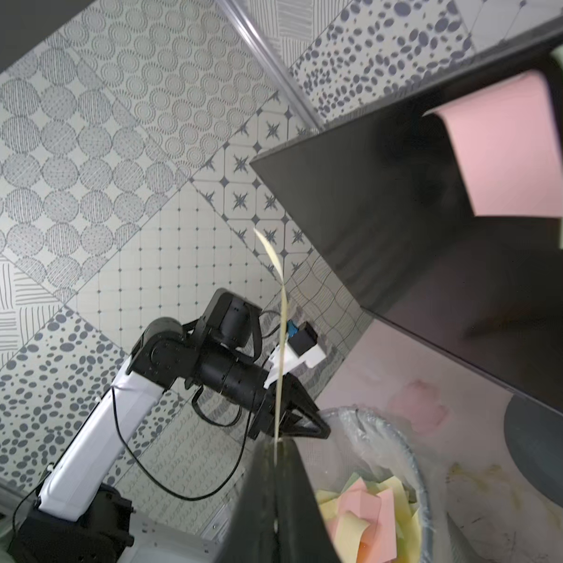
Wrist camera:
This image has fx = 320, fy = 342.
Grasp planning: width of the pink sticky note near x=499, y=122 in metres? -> 0.051
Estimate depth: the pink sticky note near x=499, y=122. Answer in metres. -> 0.150
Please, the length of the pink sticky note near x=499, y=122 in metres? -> 0.072
